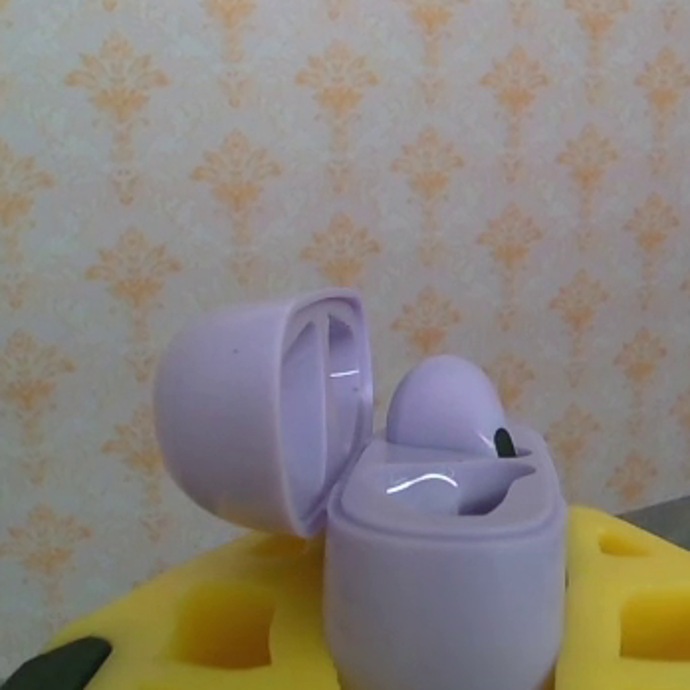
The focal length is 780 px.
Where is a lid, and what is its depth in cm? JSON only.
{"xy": [264, 383], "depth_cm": 6.2}
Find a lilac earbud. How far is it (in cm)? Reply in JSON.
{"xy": [445, 405], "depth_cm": 8.5}
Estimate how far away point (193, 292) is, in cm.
54.0
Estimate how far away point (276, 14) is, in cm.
52.0
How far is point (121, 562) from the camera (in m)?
0.562
